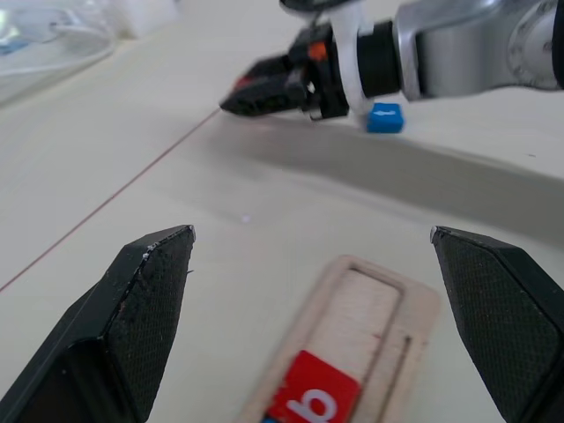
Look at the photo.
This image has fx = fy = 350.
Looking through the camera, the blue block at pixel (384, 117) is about 26.8 cm away.
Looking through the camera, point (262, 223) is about 22.1 cm away.
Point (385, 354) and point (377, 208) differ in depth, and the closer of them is point (385, 354).
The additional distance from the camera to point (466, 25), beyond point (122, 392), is 11.9 cm.
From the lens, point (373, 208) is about 22.3 cm away.
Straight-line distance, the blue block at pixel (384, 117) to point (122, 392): 25.7 cm.
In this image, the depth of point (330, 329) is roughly 16.9 cm.
